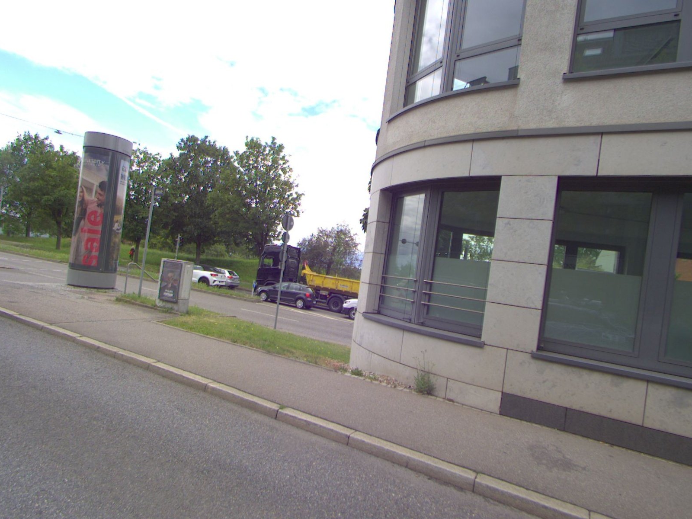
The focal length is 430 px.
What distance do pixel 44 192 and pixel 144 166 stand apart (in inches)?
407

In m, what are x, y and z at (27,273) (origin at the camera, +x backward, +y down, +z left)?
(-20.04, 0.63, 15.51)

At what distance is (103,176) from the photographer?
523 inches

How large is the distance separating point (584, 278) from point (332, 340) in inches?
504

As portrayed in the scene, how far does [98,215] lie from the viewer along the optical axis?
1330 cm

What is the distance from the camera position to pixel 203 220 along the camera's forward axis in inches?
1556

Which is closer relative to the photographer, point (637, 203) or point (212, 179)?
point (637, 203)

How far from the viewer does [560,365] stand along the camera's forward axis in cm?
487

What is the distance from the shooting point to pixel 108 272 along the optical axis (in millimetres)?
13603

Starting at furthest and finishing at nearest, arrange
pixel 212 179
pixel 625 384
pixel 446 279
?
pixel 212 179
pixel 446 279
pixel 625 384

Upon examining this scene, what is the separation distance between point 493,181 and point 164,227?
40067mm

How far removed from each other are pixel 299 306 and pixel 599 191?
852 inches

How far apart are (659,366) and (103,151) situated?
1462 centimetres

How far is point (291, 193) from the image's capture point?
3239cm

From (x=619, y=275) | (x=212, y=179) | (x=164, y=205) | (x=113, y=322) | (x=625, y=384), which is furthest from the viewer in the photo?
(x=212, y=179)

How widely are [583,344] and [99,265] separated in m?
13.5

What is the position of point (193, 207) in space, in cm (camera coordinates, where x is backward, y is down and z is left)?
(-3910, -466, 1415)

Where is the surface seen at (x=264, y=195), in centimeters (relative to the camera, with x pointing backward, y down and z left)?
(-3170, -459, 614)

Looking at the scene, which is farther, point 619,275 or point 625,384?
point 619,275

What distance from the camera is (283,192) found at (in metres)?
31.2

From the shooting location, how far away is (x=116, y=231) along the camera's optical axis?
1373 cm

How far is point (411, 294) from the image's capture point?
6.40 m
